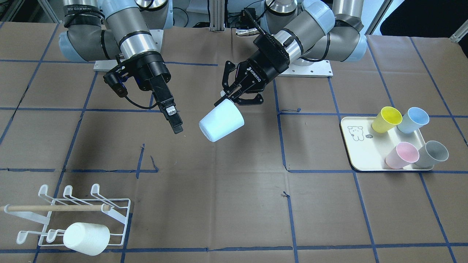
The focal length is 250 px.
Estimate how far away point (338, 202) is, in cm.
82.6
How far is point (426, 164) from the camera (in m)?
0.867
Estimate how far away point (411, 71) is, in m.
1.139
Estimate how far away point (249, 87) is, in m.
0.579
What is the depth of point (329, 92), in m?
1.047
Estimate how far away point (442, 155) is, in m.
0.858
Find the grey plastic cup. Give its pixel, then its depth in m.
(434, 151), 0.876 m
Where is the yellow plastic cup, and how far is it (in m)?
(389, 117), 0.938 m
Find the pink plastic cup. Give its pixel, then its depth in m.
(404, 154), 0.876 m
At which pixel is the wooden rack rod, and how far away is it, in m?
(101, 207), 0.609 m
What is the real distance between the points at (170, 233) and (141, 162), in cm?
26.1
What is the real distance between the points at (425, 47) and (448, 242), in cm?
90.8
